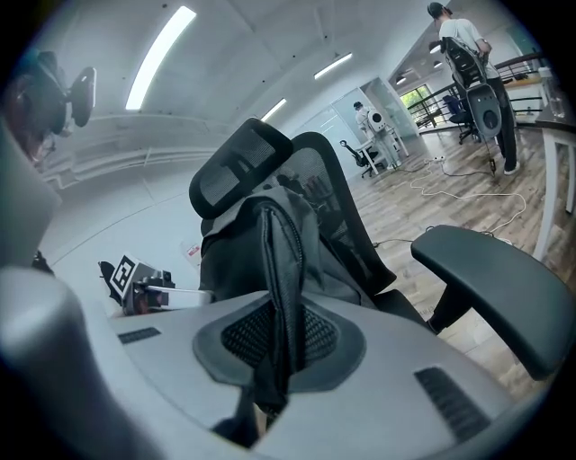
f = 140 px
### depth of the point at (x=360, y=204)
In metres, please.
It's 2.251 metres away.

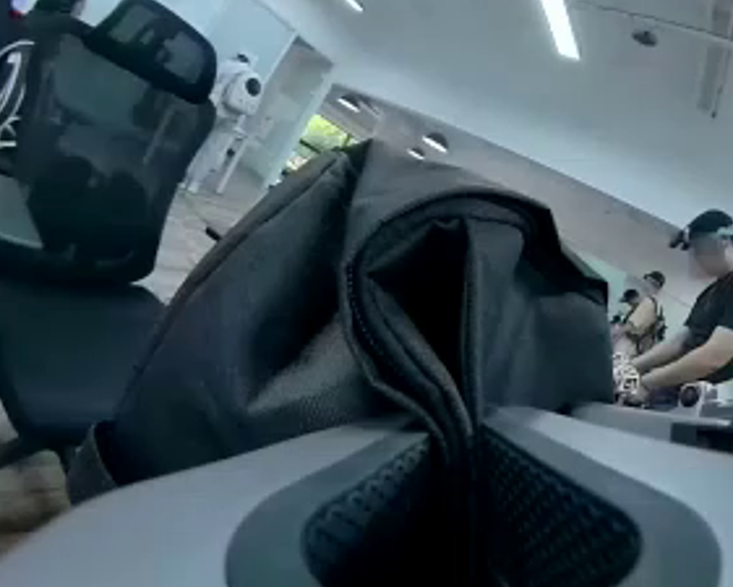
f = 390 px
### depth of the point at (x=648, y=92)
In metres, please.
It's 3.051 metres away.

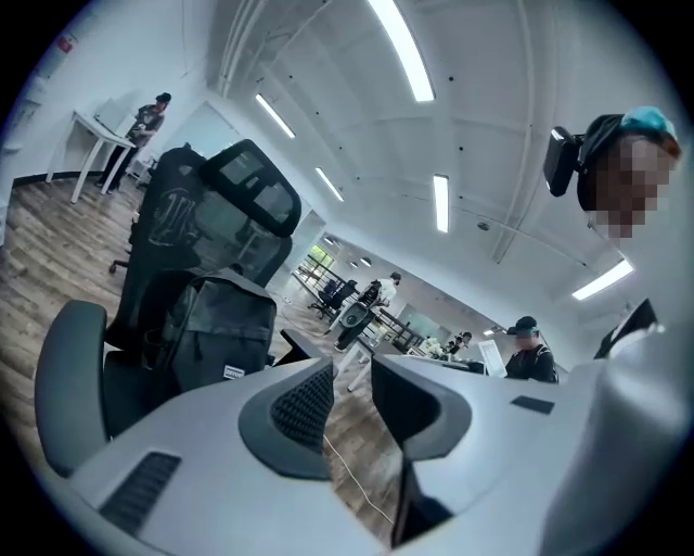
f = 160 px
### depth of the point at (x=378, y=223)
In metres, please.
It's 4.631 metres away.

